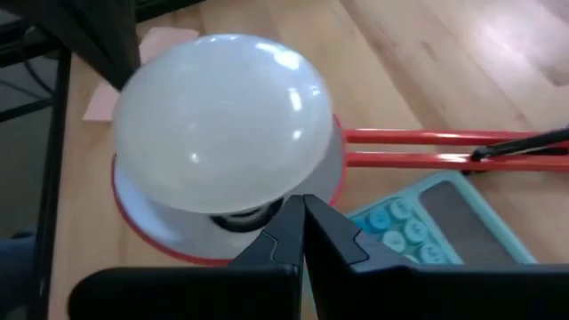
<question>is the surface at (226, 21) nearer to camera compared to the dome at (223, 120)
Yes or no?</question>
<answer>No.</answer>
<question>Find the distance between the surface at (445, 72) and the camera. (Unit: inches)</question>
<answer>Approximately 12.2 in.</answer>
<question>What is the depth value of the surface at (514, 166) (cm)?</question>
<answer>Approximately 23.2 cm.</answer>
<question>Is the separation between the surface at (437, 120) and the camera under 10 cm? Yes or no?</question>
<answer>No.</answer>
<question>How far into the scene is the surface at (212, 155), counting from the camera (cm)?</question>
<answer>Approximately 10.0 cm.</answer>
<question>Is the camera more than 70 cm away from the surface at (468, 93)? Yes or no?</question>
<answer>No.</answer>
